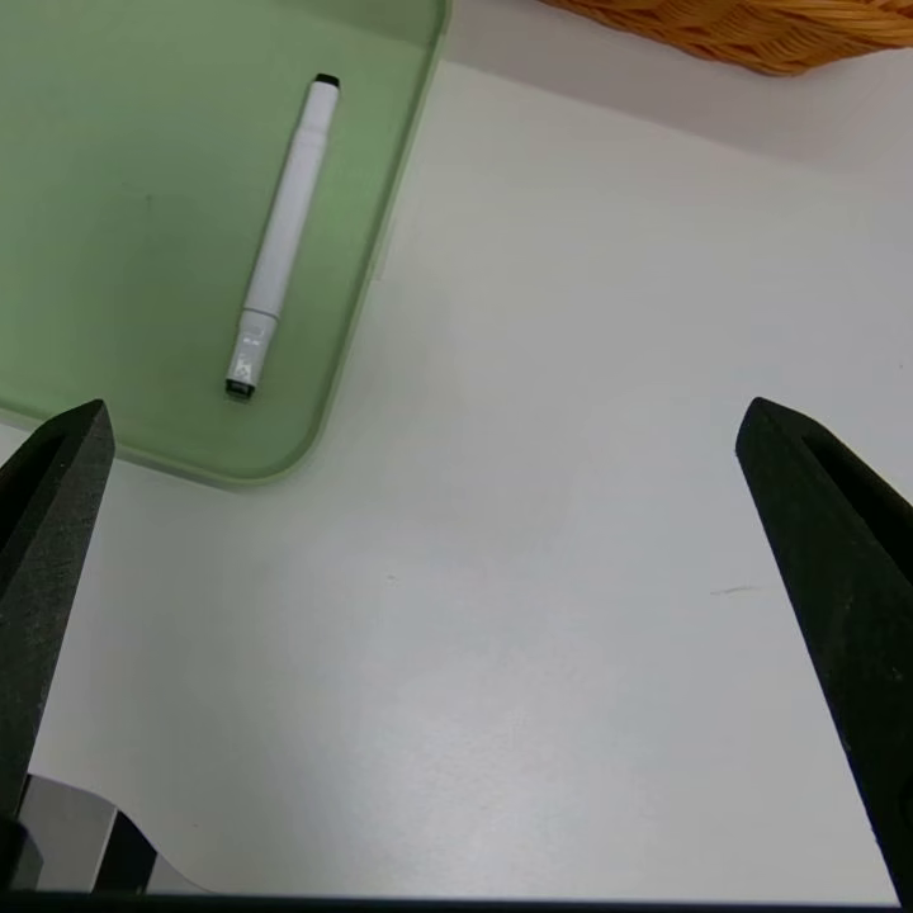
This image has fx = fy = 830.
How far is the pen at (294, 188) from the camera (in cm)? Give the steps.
Physical size ≈ 15.5 cm
Endpoints: (237, 399), (326, 75)
Apparent size = √((326 - 237)² + (399 - 75)²) = 336 px
Distance from the camera = focal length × physical size / apparent size = 830 × 15.5 / 336 = 38.3 cm
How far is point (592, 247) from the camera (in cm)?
38.6
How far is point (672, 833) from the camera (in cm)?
35.4
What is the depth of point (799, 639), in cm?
36.6
